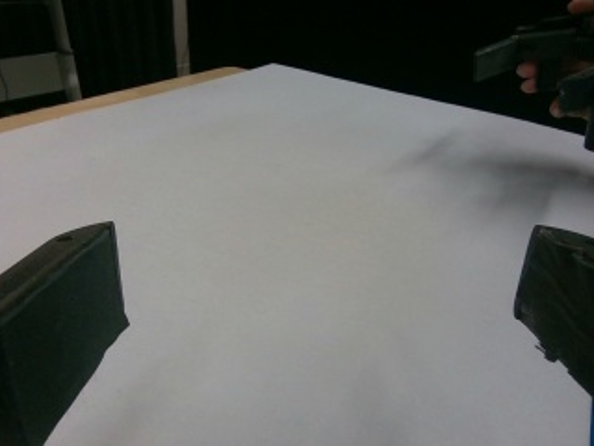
**Question:** Identify whichever of the spot at x=461, y=326 and the spot at x=379, y=257 lies farther from the camera.
Options: the spot at x=461, y=326 | the spot at x=379, y=257
**Answer:** the spot at x=379, y=257

**Question:** Find the real distance, not the image one, between the spot at x=461, y=326 and the spot at x=145, y=402.
Options: 0.352 m | 0.083 m | 0.170 m
**Answer:** 0.170 m

**Question:** How far from the camera would you say the spot at x=58, y=268 is?
Options: 0.068 m | 0.046 m | 0.031 m
**Answer:** 0.068 m

**Question:** Depth order question: does the spot at x=411, y=357 come after the spot at x=297, y=210 going away from the camera?
Options: No | Yes
**Answer:** No

**Question:** Compute the depth of the spot at x=21, y=184 in camera coordinates.
Options: 0.153 m | 0.108 m | 0.307 m | 0.217 m
**Answer:** 0.307 m

**Question:** Is the spot at x=145, y=402 less than 0.4 m away from where the picture was taken?
Options: No | Yes
**Answer:** Yes

